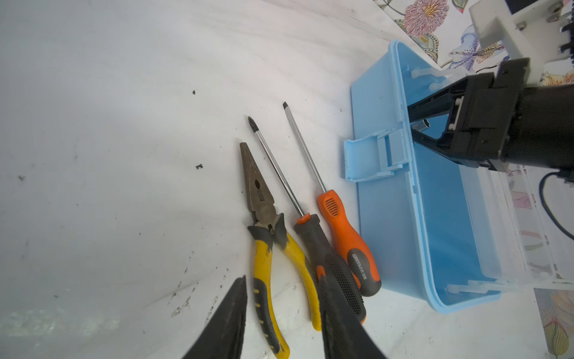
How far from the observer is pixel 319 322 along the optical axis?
0.564ft

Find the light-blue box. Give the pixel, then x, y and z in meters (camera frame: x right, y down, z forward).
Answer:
(388, 217), at (0.104, 0.041, 0.202)

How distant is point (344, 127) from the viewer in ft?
0.863

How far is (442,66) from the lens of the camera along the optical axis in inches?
21.38

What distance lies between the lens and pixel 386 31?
0.395 meters

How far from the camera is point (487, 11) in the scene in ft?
0.562

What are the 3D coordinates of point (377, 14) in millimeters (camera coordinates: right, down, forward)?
(183, -293, 394)

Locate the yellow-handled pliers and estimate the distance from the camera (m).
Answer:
(264, 217), 0.168 m

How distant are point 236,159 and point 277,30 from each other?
0.547 feet

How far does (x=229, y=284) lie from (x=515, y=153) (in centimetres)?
23.8

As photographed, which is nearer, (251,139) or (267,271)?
(267,271)

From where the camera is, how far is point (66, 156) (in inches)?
4.94

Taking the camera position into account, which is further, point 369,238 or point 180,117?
point 369,238

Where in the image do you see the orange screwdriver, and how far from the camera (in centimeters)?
[344,236], 19.4 centimeters

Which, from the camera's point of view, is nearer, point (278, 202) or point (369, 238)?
point (278, 202)

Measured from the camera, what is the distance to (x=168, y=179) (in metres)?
0.150

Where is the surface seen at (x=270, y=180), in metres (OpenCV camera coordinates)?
(-0.013, 0.005, 0.193)

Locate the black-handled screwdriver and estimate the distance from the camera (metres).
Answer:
(329, 258), 0.176 metres

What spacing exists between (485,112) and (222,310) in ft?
0.685

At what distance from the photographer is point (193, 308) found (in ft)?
0.459

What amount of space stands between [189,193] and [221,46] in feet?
0.461
